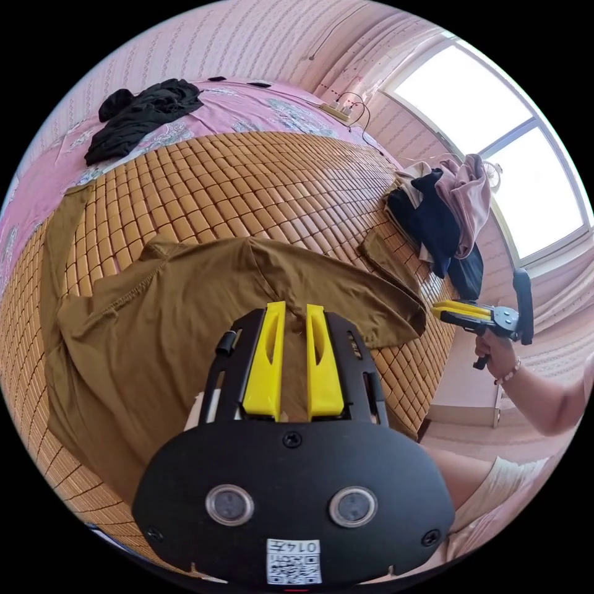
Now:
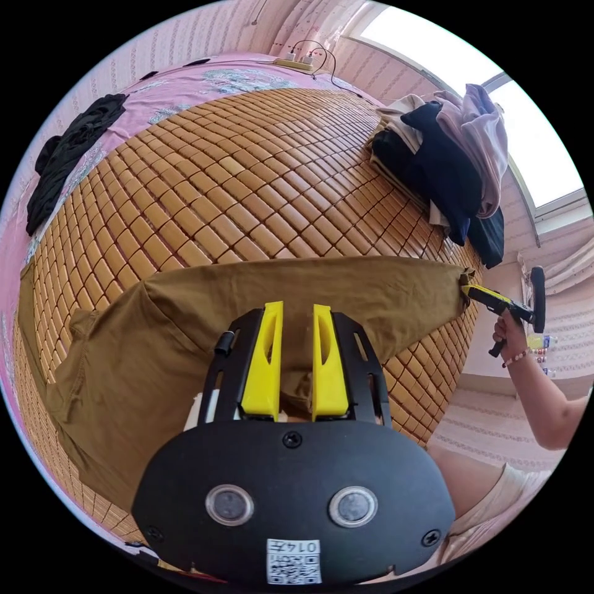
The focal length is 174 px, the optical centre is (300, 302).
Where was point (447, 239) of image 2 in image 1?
[431, 273]
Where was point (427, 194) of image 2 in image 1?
[419, 238]
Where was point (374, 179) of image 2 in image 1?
[384, 223]
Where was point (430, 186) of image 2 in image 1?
[422, 232]
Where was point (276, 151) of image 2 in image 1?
[323, 191]
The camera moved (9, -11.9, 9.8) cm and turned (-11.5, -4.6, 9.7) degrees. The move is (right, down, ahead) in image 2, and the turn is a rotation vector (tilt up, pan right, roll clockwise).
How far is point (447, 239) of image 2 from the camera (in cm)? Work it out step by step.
Match in image 1: (431, 273)
Lens distortion: too large to triangulate
Depth ≈ 37.7 cm
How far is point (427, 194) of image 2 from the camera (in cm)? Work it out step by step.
Match in image 1: (419, 238)
Lens distortion: too large to triangulate
Depth ≈ 29.7 cm
